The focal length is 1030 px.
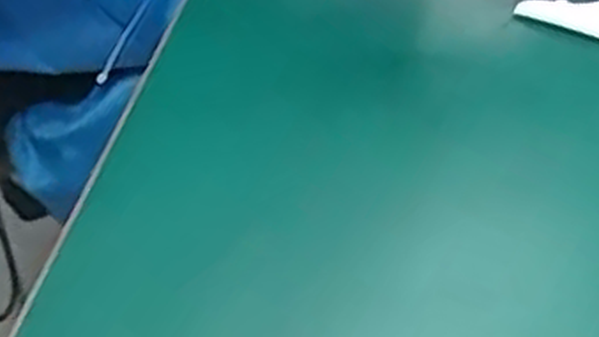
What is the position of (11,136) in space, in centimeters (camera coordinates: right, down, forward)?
(-21.3, -2.3, 78.2)

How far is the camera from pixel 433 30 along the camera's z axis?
1.810 feet

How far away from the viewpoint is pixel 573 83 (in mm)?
515

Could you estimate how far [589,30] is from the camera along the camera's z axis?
516 mm

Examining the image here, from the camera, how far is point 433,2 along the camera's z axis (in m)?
0.561

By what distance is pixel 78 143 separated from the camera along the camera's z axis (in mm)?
755

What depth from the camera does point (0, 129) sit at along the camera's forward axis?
2.566 ft

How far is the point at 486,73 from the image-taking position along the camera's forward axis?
0.534 meters

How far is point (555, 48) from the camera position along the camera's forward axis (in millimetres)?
522

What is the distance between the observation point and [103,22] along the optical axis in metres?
0.667
